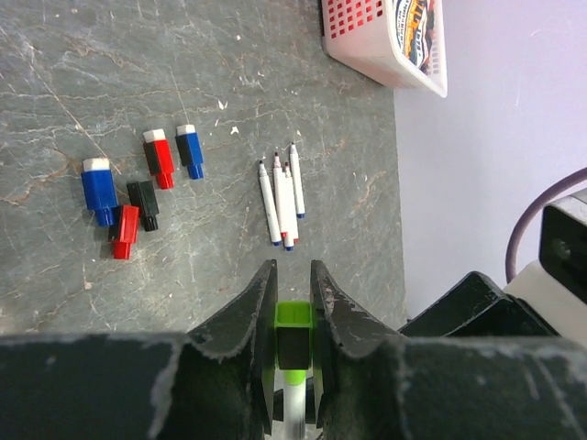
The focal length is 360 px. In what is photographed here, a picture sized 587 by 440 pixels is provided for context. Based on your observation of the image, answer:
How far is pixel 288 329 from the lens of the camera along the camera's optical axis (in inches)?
4.46

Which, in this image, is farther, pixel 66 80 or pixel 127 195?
pixel 127 195

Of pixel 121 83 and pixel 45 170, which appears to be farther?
pixel 121 83

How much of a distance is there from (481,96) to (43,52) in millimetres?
715

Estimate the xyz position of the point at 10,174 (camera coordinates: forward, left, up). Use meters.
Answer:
(0.180, 0.147, 0.023)

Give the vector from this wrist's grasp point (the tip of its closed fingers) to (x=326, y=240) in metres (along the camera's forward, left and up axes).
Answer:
(0.315, -0.037, -0.008)

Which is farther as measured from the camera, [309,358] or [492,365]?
[309,358]

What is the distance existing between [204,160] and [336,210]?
241 millimetres

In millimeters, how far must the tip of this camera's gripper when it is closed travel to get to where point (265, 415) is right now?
76

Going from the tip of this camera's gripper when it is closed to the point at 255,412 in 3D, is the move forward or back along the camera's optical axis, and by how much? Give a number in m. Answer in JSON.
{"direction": "back", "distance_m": 0.087}

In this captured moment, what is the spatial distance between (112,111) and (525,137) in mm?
695

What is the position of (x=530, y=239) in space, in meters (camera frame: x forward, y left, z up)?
(0.665, -0.434, -0.038)

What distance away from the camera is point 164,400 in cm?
3.1

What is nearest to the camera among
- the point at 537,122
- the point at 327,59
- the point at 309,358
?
the point at 309,358

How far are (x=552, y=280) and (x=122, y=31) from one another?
28.9 centimetres

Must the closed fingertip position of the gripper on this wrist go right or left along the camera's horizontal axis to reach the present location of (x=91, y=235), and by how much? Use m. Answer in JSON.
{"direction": "left", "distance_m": 0.122}

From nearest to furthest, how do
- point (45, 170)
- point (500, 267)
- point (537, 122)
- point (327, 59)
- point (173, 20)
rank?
point (45, 170) → point (173, 20) → point (327, 59) → point (537, 122) → point (500, 267)

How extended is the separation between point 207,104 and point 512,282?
0.833ft

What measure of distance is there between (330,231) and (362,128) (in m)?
0.208

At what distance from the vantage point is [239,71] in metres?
0.333

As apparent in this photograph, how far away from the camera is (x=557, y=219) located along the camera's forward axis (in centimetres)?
14.7

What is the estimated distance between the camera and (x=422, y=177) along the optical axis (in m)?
0.759

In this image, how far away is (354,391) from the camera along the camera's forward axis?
49 millimetres

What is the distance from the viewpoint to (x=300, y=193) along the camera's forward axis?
0.401m

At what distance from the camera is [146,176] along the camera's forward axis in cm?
24.6

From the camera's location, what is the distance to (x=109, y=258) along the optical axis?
0.728 feet

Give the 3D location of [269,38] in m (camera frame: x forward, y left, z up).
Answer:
(0.374, 0.032, 0.191)
